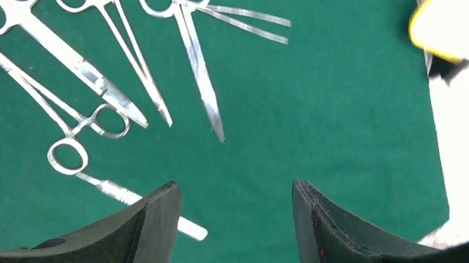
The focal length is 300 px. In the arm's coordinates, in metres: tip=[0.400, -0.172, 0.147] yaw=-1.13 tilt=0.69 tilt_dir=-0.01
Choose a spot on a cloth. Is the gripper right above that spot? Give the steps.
Cloth: pixel (329, 110)
Going straight down, the gripper lands at: (191, 135)
Offset right in the picture ≈ 0.137 m
Offset up in the picture ≈ 0.015 m
Picture right, in the arm's axes = (cos(yaw), sin(yaw)) = (cos(-1.13), sin(-1.13)) = (0.427, -0.904)
Picture up, in the arm's axes = (-sin(yaw), cos(yaw)) = (0.904, 0.427)
Move = offset right × picture right + offset up × picture up = 0.137 × (0.427, -0.904) + 0.015 × (0.904, 0.427) = (0.072, -0.117) m
Goal = tip + move = (0.400, -0.172) + (0.072, -0.117) = (0.472, -0.289) m
Length of the move = √(0.072² + (-0.117)²) = 0.137 m
Lined up (within 0.02 m)? 0.137 ≥ 0.02, so no
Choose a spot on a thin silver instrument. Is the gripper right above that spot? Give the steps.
Thin silver instrument: pixel (19, 15)
Going straight down, the gripper lands at: (191, 135)
Offset right in the picture ≈ -0.110 m
Offset up in the picture ≈ 0.092 m
Picture right, in the arm's axes = (cos(yaw), sin(yaw)) = (cos(-1.13), sin(-1.13)) = (0.427, -0.904)
Picture up, in the arm's axes = (-sin(yaw), cos(yaw)) = (0.904, 0.427)
Move = offset right × picture right + offset up × picture up = -0.110 × (0.427, -0.904) + 0.092 × (0.904, 0.427) = (0.036, 0.139) m
Goal = tip + move = (0.400, -0.172) + (0.036, 0.139) = (0.436, -0.033) m
Length of the move = √(0.036² + 0.139²) = 0.144 m
Lined up (within 0.02 m)? 0.144 ≥ 0.02, so no
